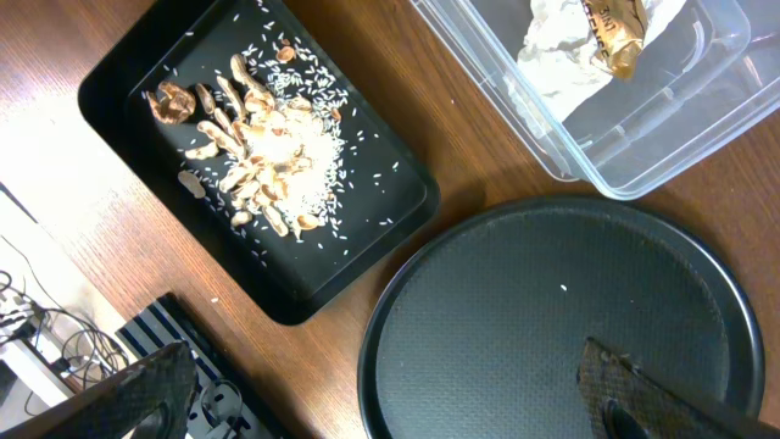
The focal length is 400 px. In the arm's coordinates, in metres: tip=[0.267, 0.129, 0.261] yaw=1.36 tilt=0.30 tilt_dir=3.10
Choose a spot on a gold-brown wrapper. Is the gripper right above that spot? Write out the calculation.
Gold-brown wrapper: pixel (629, 22)
Spot straight below the gripper: (405, 212)
Error right in the image ≈ 0.162 m
Error up in the image ≈ 0.147 m
Image right, in the arm's axes = (cos(yaw), sin(yaw)) = (cos(1.36), sin(1.36)) = (0.209, 0.978)
Image up, in the arm's axes = (-sin(yaw), cos(yaw)) = (-0.978, 0.209)
Move = error right × image right + error up × image up = 0.162 × (0.209, 0.978) + 0.147 × (-0.978, 0.209) = (-0.110, 0.189) m
Target = tip + move = (0.267, 0.129) + (-0.110, 0.189) = (0.157, 0.318) m
Distance to move = √((-0.110)² + 0.189²) = 0.219 m
Lined up (within 0.02 m)? 0.219 ≥ 0.02, so no
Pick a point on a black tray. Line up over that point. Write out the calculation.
Black tray: pixel (188, 43)
Spot straight below the gripper: (405, 212)
Error right in the image ≈ -0.193 m
Error up in the image ≈ 0.148 m
Image right, in the arm's axes = (cos(yaw), sin(yaw)) = (cos(1.36), sin(1.36)) = (0.209, 0.978)
Image up, in the arm's axes = (-sin(yaw), cos(yaw)) = (-0.978, 0.209)
Move = error right × image right + error up × image up = -0.193 × (0.209, 0.978) + 0.148 × (-0.978, 0.209) = (-0.185, -0.158) m
Target = tip + move = (0.267, 0.129) + (-0.185, -0.158) = (0.082, -0.029) m
Distance to move = √((-0.185)² + (-0.158)²) = 0.243 m
Already lined up (within 0.02 m)? 0.243 ≥ 0.02, so no
